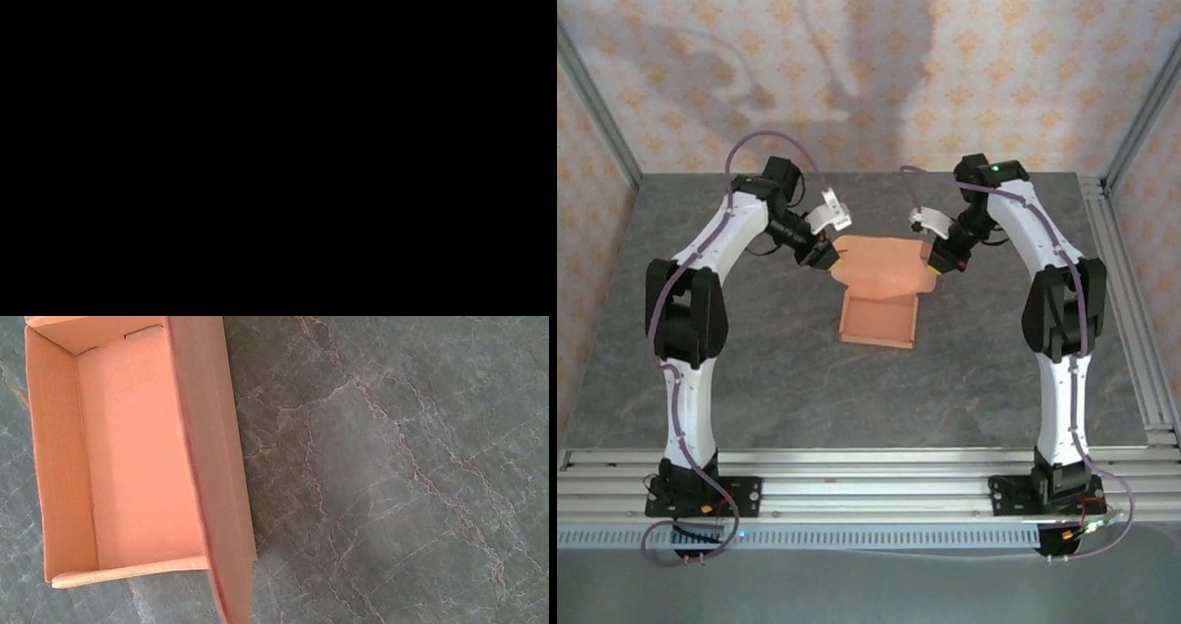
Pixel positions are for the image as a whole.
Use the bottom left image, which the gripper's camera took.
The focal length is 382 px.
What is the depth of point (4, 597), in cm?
25.5
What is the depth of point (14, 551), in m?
0.254
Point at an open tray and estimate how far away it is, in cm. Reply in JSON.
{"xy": [141, 447], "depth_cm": 22.7}
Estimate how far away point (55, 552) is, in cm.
20.7
